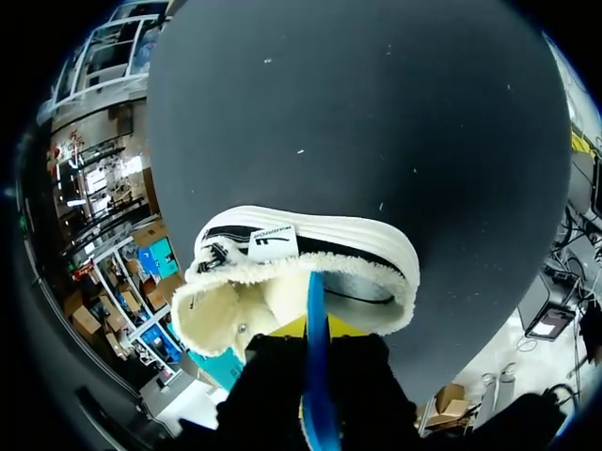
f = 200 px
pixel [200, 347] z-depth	11.4 centimetres.
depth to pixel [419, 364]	18.2 centimetres.
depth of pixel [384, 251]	11.7 centimetres.
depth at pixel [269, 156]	16.3 centimetres.
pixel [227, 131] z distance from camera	17.5 centimetres.
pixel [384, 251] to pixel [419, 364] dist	18.0 centimetres.
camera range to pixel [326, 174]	14.4 centimetres.
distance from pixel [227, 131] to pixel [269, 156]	7.0 centimetres.
